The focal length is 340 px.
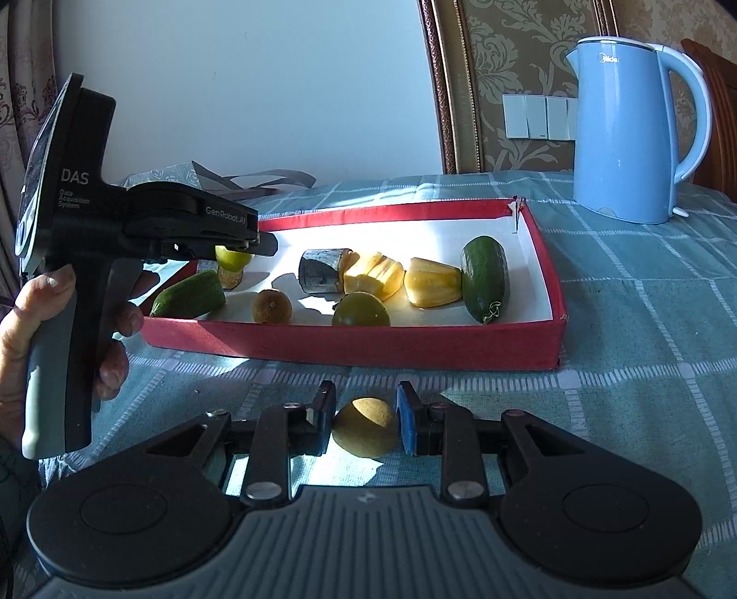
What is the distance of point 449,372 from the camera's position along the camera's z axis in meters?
0.18

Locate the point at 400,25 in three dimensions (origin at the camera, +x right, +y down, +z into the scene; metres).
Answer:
(0.069, -0.556, 0.513)

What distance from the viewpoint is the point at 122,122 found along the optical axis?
76.3 cm

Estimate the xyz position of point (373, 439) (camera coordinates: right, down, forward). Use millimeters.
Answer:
(3, 48, 119)

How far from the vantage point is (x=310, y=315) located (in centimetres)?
25.0

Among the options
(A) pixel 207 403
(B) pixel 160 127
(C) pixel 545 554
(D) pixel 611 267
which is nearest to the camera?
(C) pixel 545 554

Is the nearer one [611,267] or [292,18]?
[611,267]

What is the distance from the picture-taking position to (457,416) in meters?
0.09

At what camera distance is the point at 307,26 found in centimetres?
55.2

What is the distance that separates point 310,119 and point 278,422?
737 mm

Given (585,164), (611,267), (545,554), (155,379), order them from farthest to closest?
(585,164) → (611,267) → (155,379) → (545,554)

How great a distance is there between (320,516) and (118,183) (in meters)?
0.77

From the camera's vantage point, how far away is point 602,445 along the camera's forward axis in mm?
123

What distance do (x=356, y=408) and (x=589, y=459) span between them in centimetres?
8.3

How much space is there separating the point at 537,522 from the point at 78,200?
0.636ft

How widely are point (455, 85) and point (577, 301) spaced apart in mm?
514

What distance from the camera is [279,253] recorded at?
1.156ft

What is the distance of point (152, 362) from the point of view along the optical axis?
237mm

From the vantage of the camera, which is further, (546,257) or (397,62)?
(397,62)

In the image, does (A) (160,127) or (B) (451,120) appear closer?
(B) (451,120)

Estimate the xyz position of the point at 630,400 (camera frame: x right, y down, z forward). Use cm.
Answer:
(13.9, 5.0, 13.6)

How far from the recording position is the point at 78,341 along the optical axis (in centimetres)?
12.4
